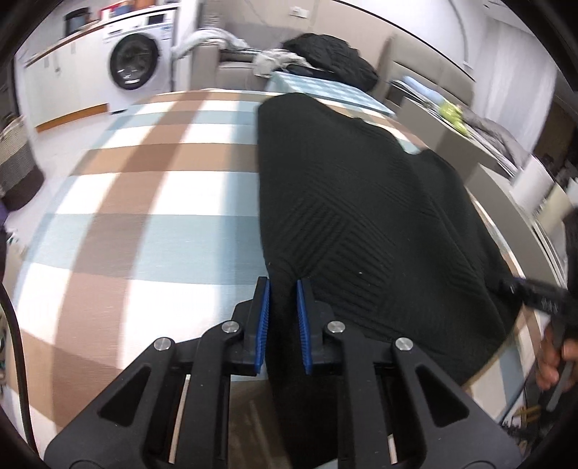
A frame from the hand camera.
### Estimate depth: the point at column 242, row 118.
Roughly 33.1 centimeters.

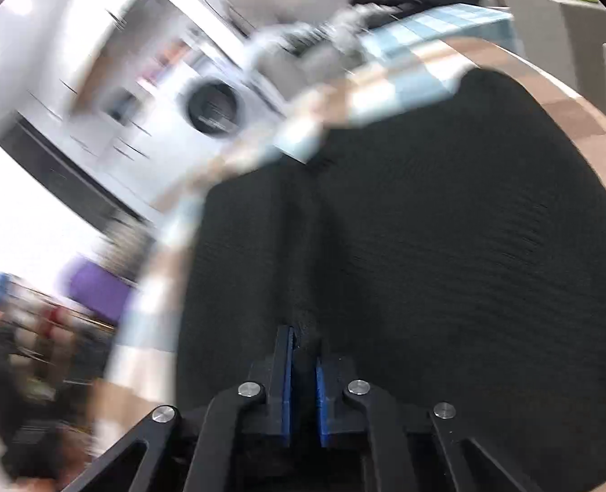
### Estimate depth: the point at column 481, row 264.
Roughly 13.1 centimeters.

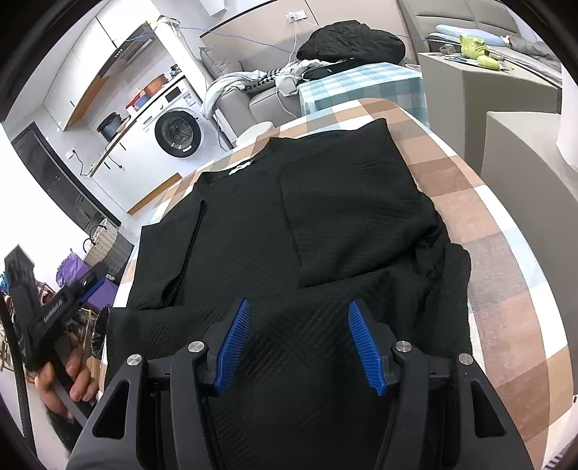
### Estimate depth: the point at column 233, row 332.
Roughly 9.0 centimeters.

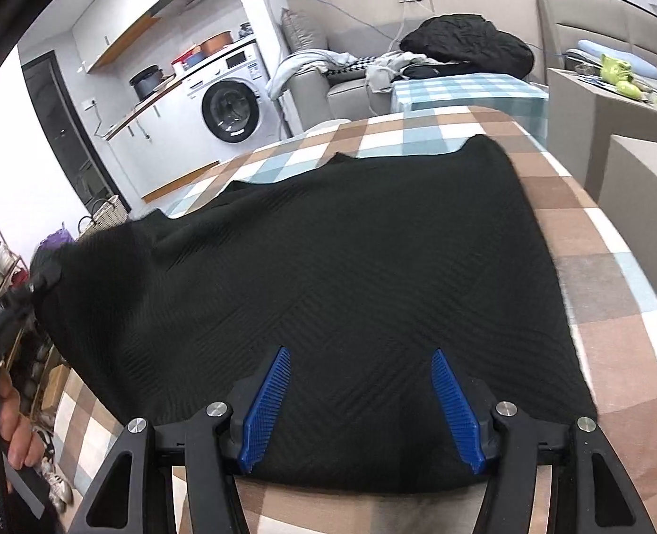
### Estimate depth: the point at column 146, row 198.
Roughly 247.9 centimeters.

